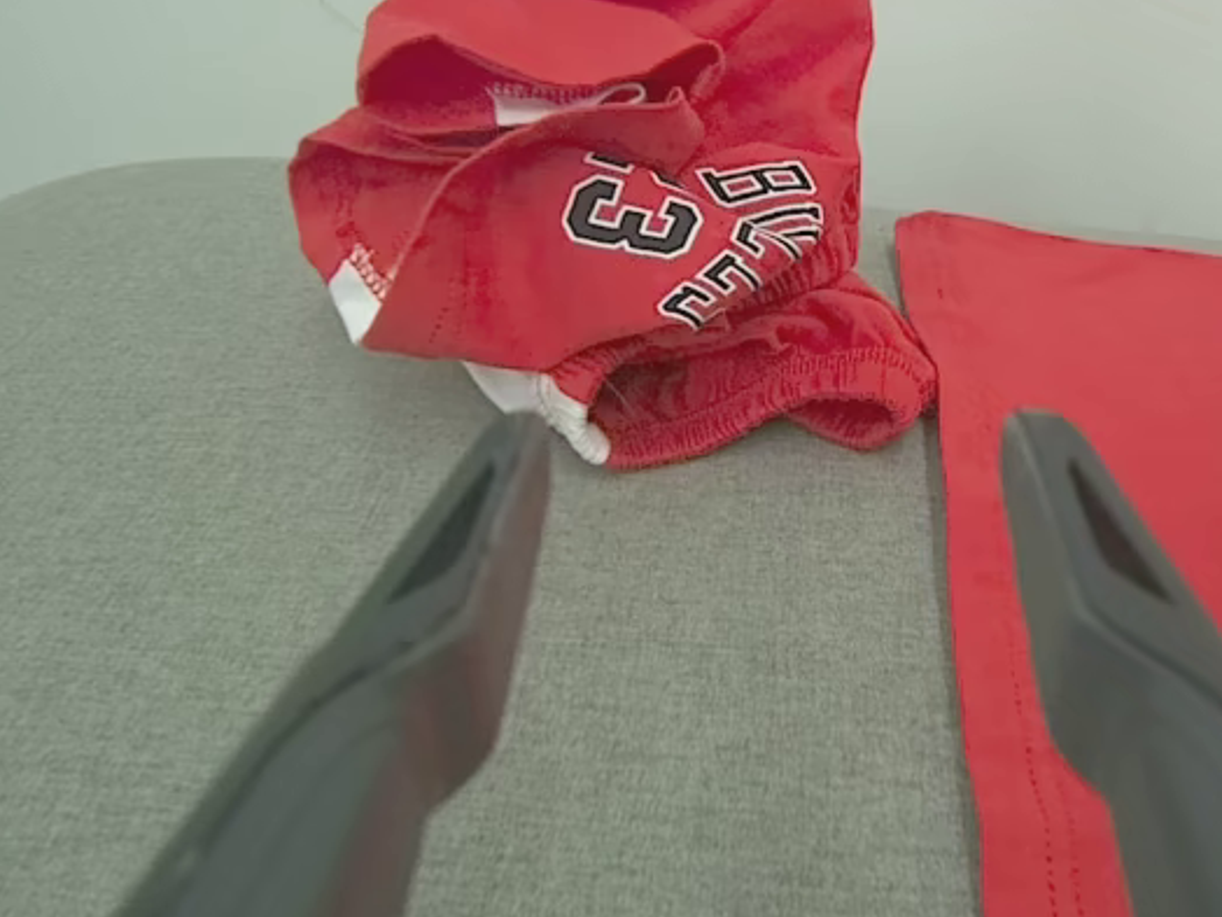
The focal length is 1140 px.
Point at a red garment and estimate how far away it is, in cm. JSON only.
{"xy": [572, 194], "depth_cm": 25.8}
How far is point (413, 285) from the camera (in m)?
0.245
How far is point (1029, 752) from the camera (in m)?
0.213
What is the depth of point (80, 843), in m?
0.192
